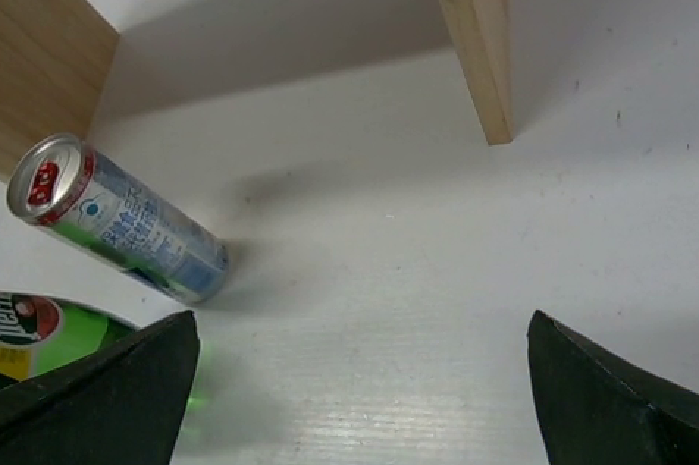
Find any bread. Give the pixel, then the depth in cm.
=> I can't spot any bread.
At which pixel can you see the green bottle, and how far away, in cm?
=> column 2, row 332, 27 cm
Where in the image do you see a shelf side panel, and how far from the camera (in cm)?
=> column 472, row 12, 27 cm
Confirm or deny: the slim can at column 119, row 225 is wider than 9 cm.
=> No
